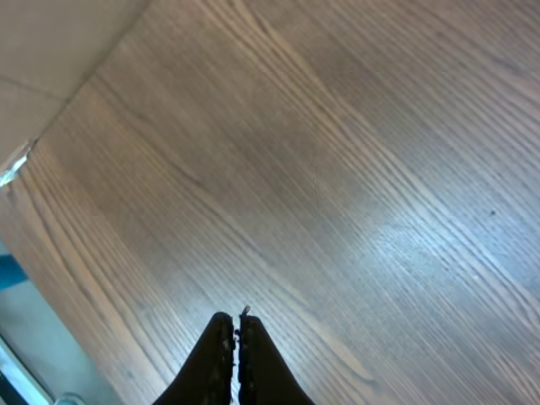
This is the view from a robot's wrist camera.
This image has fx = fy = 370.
> Answer this for the image: the spot at pixel x=35, y=384 closer to the camera than the spot at pixel x=370, y=260? Reply YES or NO.
NO.
> What's the distance from my viewpoint to the spot at pixel x=317, y=179? Report lengths in centimetres.
37.2 centimetres.
> In the actual world, the spot at pixel x=34, y=91 is how far from the spot at pixel x=317, y=179? Report lengths in centimetres.
32.3 centimetres.
> What is the distance between the camera and the spot at pixel x=106, y=75? Report lengths in centimetres.
41.2 centimetres.
> The spot at pixel x=370, y=357 closer than 60 centimetres to the lens? Reply YES or NO.
YES.
> Does the spot at pixel x=34, y=91 sit beyond the 20 centimetres mark from the camera? Reply YES or NO.
YES.
